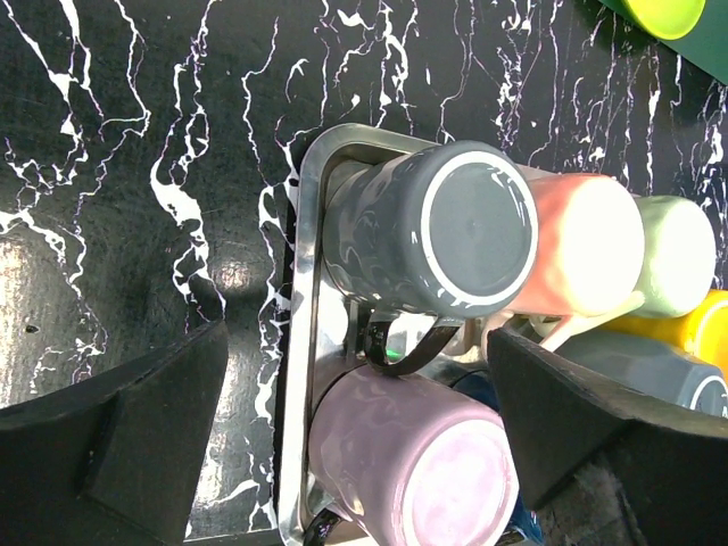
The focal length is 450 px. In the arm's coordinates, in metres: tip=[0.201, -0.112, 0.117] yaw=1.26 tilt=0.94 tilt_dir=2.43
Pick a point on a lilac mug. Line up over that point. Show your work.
Lilac mug: at (415, 455)
Going straight down, the gripper lands at: (267, 306)
Gap right in the image ≈ 0.042 m
Gap up in the image ≈ -0.060 m
Image right, in the arm's axes = (cos(yaw), sin(yaw)) = (cos(1.26), sin(1.26)) = (0.306, 0.952)
Image up, in the arm's axes = (-sin(yaw), cos(yaw)) = (-0.952, 0.306)
Move = gap right × image right + gap up × image up = 0.042 × (0.306, 0.952) + (-0.060) × (-0.952, 0.306) = (0.070, 0.022) m
Target = tip + move = (0.201, -0.112) + (0.070, 0.022) = (0.271, -0.090) m
Length of the move = √(0.070² + 0.022²) = 0.073 m
Lined up before moving (within 0.02 m)? 0.073 ≥ 0.02, so no
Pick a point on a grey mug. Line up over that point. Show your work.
Grey mug: at (438, 228)
Going straight down, the gripper lands at: (267, 306)
Gap right in the image ≈ 0.050 m
Gap up in the image ≈ 0.040 m
Image right, in the arm's axes = (cos(yaw), sin(yaw)) = (cos(1.26), sin(1.26)) = (0.306, 0.952)
Image up, in the arm's axes = (-sin(yaw), cos(yaw)) = (-0.952, 0.306)
Move = gap right × image right + gap up × image up = 0.050 × (0.306, 0.952) + 0.040 × (-0.952, 0.306) = (-0.023, 0.060) m
Target = tip + move = (0.201, -0.112) + (-0.023, 0.060) = (0.178, -0.052) m
Length of the move = √((-0.023)² + 0.060²) = 0.064 m
Lined up before moving (within 0.02 m)? 0.064 ≥ 0.02, so no
